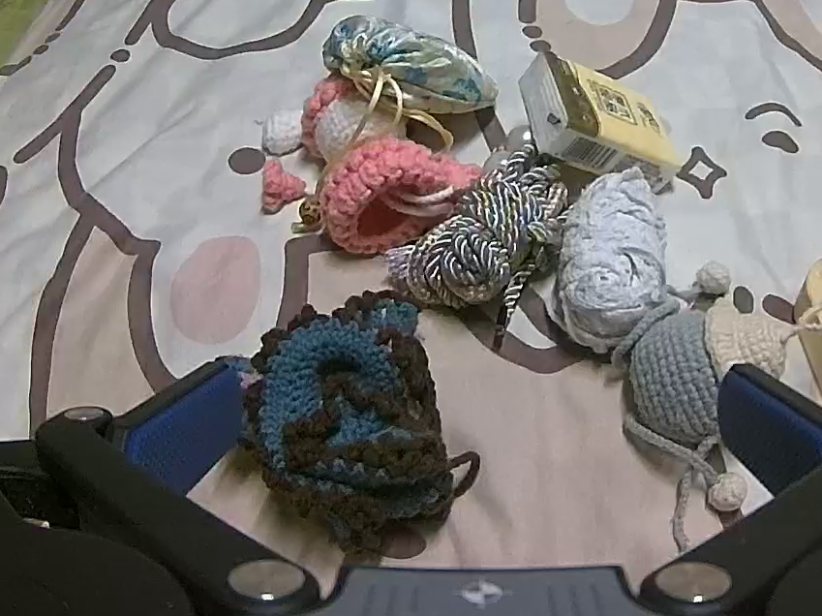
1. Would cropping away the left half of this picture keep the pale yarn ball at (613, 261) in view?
yes
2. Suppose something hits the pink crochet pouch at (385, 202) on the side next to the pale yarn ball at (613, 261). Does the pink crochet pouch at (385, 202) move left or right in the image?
left
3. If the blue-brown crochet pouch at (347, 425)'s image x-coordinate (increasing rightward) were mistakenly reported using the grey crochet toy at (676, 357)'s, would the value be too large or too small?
too large
